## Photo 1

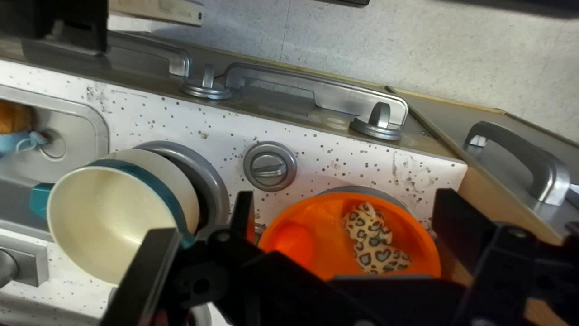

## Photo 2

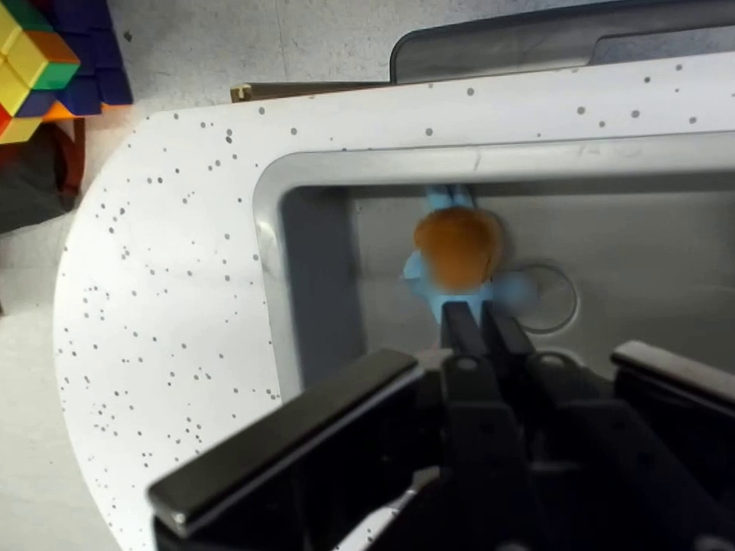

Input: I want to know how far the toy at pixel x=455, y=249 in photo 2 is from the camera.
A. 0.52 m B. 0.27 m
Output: B
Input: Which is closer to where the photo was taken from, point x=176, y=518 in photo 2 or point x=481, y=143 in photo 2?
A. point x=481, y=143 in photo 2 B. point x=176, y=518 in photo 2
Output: B
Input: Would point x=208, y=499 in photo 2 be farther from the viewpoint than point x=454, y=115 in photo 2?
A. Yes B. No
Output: B
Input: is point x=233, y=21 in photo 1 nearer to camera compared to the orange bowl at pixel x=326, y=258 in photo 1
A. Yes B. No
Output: B
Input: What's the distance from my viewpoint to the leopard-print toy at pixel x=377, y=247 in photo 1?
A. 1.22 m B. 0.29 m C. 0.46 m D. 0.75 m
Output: B
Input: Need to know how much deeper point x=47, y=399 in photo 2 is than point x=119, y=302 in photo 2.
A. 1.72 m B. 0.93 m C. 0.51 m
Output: B
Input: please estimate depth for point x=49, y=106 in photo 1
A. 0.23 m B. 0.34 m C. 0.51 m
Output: B
